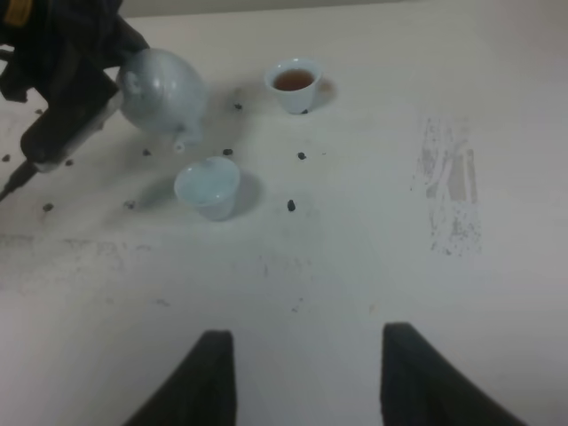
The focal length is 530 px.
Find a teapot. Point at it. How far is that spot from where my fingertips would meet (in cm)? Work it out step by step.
Where the fingertips would meet: pixel (303, 353), depth ≈ 12.0 cm
Teapot: pixel (164, 88), depth ≈ 40.7 cm
Ahead = object depth − fingertip depth = 40.7 − 12.0 = 28.7 cm
Right of the fingertips ≈ -9.4 cm
Down from the fingertips ≈ -12.8 cm
Distance = √(ahead² + right² + down²) = √(28.7² + (-9.4)² + (-12.8)²) = 32.8 cm
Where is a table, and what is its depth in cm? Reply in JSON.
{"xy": [355, 248], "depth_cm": 44.7}
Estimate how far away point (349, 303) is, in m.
0.414
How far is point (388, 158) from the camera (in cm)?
51.1
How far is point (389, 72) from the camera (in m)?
0.599
